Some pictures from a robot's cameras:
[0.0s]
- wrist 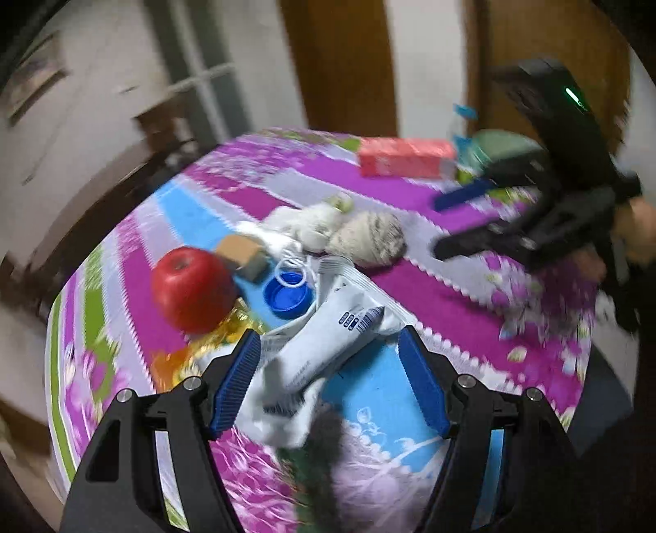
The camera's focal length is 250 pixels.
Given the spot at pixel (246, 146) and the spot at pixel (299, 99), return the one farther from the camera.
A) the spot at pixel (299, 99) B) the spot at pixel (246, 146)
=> A
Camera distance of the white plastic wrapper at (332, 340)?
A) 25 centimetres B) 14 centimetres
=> B
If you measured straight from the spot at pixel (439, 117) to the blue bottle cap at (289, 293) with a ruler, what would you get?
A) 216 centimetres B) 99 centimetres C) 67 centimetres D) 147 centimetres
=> D
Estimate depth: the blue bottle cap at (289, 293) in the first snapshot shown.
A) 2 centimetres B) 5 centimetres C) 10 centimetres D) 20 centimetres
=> D
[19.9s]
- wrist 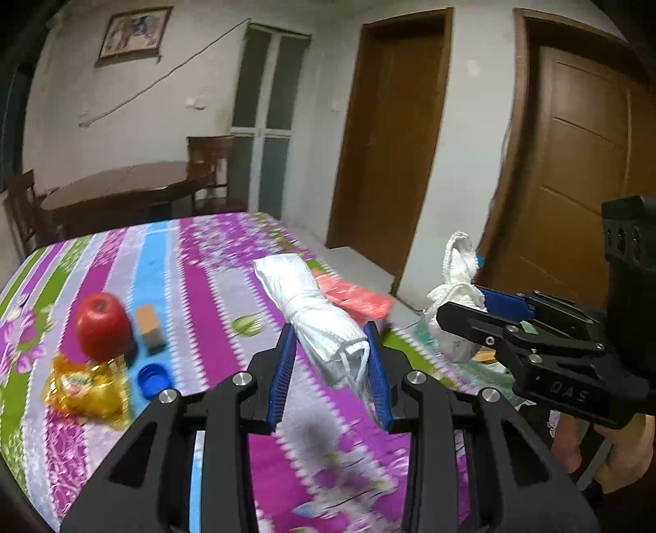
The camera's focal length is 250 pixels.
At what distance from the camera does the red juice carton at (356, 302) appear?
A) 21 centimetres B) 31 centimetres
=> B
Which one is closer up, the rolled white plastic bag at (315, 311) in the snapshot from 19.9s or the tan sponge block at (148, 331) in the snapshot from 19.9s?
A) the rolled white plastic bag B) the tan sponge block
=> A
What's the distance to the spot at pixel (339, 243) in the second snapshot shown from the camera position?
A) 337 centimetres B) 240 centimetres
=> B
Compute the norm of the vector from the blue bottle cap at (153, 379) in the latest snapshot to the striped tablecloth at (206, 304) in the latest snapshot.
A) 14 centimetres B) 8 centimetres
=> A
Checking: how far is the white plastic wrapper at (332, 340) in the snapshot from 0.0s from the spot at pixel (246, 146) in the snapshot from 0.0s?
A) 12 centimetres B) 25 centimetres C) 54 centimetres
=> C
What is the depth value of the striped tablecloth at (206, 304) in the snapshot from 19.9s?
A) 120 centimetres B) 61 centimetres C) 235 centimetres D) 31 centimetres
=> D
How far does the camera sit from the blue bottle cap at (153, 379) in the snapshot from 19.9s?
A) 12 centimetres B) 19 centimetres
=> B
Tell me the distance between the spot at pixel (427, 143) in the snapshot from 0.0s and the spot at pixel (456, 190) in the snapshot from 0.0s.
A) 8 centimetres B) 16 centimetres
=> B
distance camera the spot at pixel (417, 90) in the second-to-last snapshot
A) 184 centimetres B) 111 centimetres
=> B
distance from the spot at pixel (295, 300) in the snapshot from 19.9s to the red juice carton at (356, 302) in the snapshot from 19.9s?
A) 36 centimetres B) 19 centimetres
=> B
